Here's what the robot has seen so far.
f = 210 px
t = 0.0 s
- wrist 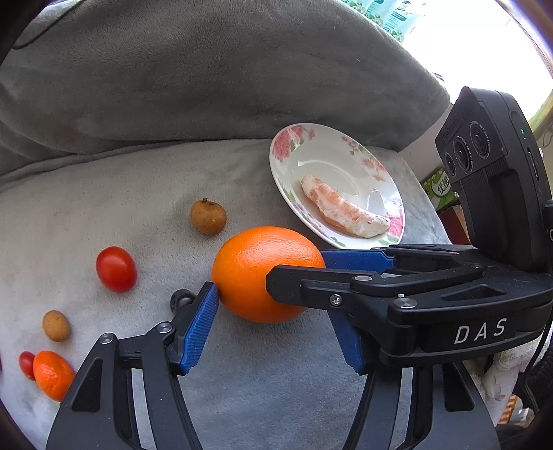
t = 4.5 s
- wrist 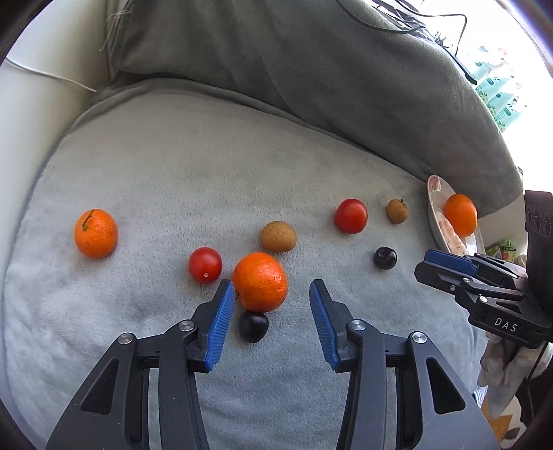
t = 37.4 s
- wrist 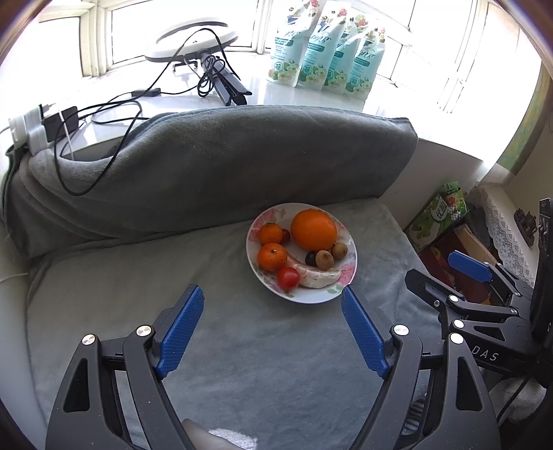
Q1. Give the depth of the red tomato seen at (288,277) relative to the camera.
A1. 27.6cm

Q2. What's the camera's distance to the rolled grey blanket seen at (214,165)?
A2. 24.9cm

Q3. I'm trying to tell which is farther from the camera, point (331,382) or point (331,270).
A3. point (331,270)

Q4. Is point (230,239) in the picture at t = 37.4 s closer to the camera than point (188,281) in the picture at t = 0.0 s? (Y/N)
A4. N

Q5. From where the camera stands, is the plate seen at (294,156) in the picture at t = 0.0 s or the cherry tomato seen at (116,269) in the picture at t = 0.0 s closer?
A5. the cherry tomato

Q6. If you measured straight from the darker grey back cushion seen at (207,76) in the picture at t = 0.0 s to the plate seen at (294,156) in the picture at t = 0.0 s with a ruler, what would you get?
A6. 12.8cm

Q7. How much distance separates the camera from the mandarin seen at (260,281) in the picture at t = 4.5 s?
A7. 12.7cm

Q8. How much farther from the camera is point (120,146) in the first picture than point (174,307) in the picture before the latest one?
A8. 4.1cm

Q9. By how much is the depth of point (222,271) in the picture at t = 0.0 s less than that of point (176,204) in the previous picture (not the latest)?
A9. 4.4cm

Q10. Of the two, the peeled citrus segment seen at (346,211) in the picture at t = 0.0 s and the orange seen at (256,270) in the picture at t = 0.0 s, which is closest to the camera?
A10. the orange

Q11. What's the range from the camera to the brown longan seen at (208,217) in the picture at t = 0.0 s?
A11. 15.6cm

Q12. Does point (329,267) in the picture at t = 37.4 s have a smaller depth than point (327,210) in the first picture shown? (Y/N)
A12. N

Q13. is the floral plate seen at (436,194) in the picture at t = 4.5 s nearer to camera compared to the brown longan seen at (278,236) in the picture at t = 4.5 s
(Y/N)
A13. N

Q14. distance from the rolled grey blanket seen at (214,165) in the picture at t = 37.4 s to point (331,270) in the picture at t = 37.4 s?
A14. 22.5cm

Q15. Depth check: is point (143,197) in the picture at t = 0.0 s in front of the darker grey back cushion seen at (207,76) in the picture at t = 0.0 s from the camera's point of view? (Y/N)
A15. N

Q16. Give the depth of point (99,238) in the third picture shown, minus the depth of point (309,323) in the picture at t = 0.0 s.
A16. 11.9cm

